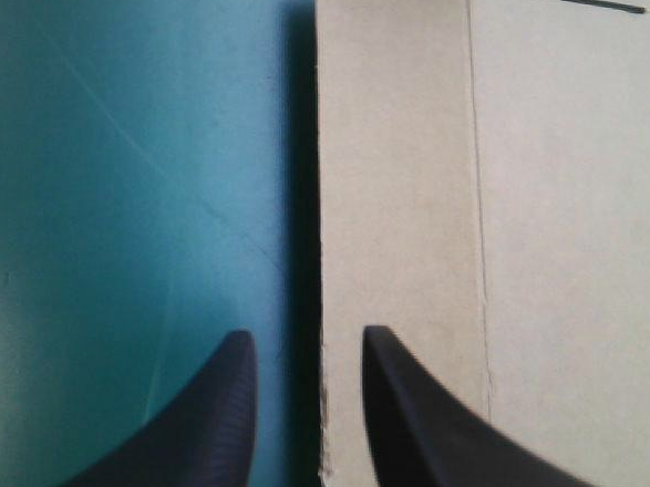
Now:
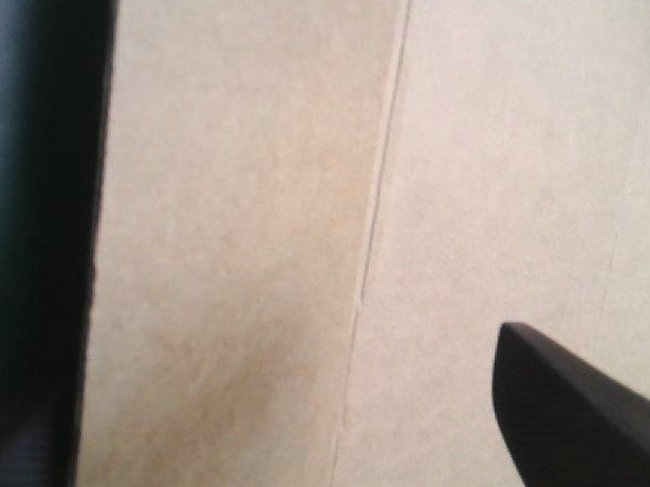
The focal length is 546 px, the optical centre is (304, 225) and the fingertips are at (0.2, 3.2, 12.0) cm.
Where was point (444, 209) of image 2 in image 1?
[540, 240]
